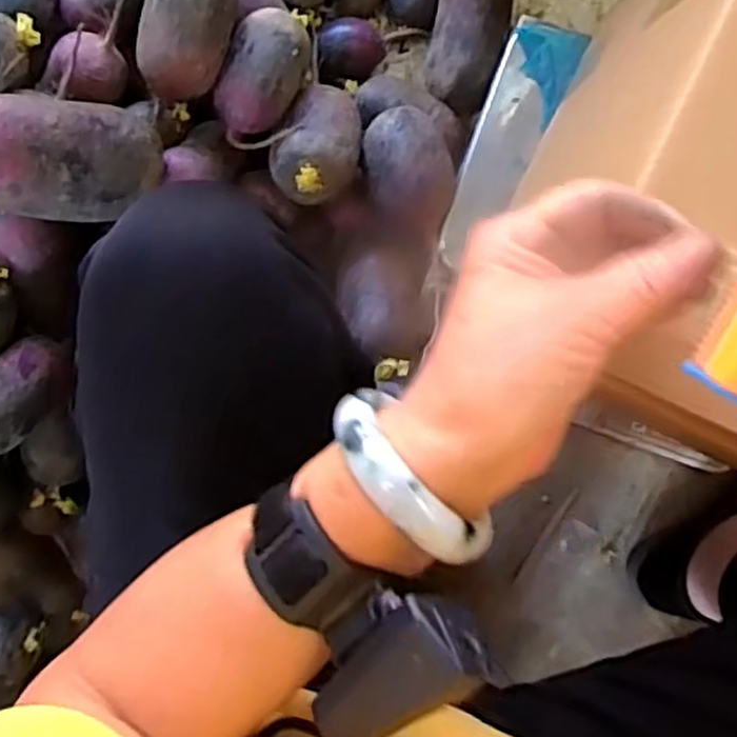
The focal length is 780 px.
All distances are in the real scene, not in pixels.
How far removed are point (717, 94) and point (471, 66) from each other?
0.375 m

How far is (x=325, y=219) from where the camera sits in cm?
70.1

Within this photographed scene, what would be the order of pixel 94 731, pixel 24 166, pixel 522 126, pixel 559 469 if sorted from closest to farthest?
pixel 94 731 → pixel 24 166 → pixel 522 126 → pixel 559 469

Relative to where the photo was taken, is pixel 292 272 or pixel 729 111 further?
pixel 292 272

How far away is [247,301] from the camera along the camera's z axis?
395 mm

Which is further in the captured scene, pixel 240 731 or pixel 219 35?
pixel 219 35

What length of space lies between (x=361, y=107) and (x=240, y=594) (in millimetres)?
494

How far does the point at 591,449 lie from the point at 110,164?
0.504 m

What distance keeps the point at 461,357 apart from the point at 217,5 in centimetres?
40.7

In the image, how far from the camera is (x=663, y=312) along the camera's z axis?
269mm

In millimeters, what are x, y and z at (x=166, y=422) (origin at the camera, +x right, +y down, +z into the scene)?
(-107, 28, 409)

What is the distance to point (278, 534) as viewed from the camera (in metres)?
0.294

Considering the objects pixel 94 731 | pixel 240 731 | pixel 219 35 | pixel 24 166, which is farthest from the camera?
pixel 219 35

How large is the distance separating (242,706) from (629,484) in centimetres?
54.0

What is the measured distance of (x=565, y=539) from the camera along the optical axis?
30.10 inches

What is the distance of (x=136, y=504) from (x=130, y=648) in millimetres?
124

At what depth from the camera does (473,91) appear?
0.691m

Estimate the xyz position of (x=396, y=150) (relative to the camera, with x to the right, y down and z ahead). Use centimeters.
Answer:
(2.2, -17.5, 61.3)

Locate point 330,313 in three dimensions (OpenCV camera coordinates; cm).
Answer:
(-2.1, -3.0, 41.7)

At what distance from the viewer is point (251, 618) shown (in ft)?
0.980

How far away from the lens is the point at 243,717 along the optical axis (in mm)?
312

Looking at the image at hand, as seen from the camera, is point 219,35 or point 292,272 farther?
point 219,35

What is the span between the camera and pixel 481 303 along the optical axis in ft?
0.889
